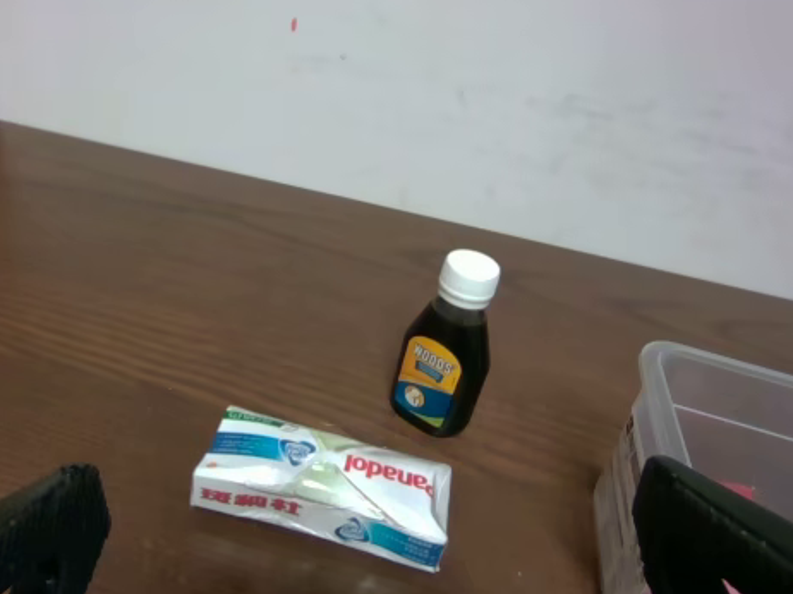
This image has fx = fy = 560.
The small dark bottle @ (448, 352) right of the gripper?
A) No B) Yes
B
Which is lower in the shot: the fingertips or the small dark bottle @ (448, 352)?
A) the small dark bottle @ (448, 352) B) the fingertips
B
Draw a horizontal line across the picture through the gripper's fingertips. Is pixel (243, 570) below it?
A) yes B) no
A
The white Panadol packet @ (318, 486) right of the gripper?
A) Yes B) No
B
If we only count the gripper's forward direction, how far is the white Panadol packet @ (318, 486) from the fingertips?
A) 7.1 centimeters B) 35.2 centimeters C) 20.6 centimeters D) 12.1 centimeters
D
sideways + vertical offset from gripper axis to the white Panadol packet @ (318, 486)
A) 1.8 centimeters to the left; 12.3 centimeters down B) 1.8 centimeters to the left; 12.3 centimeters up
A
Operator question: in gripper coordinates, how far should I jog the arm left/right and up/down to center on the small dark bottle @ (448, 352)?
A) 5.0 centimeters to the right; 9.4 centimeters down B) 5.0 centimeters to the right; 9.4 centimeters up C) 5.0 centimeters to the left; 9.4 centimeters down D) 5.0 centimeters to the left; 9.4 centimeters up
A
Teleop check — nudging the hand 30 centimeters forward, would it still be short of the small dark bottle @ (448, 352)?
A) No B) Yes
A
